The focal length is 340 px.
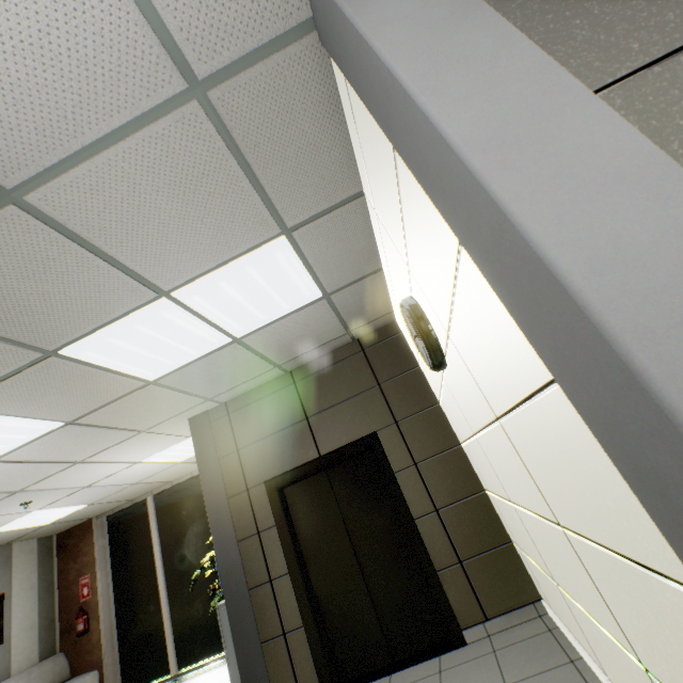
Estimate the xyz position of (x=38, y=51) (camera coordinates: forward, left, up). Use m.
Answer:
(1.22, 1.08, 1.03)

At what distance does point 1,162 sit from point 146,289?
1.01 meters

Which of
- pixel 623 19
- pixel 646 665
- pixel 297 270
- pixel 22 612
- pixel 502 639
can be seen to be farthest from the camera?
pixel 22 612

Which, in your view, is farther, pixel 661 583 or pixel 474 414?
pixel 474 414

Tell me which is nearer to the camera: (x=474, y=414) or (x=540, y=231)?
(x=540, y=231)

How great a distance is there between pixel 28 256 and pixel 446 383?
2.82 meters

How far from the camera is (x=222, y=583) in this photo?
3.89 metres

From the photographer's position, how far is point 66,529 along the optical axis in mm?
7613

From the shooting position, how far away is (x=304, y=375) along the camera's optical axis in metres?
4.52

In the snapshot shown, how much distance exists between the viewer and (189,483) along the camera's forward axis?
7.46 metres

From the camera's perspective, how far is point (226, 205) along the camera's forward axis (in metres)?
2.04

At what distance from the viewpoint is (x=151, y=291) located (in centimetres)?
241

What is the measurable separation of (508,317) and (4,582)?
991 centimetres

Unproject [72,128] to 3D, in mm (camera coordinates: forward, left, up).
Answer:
(1441, 1137, 899)

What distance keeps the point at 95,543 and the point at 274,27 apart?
957cm

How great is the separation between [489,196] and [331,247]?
2076 millimetres

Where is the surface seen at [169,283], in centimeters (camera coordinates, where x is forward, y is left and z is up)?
(240, 121, 41)

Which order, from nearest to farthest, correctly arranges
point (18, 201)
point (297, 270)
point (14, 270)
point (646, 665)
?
point (646, 665) → point (18, 201) → point (14, 270) → point (297, 270)

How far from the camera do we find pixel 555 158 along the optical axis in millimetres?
703

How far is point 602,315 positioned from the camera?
58 cm

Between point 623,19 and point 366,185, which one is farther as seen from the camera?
point 366,185

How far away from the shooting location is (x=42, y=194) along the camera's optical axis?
63.6 inches

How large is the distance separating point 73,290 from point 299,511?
3264 millimetres
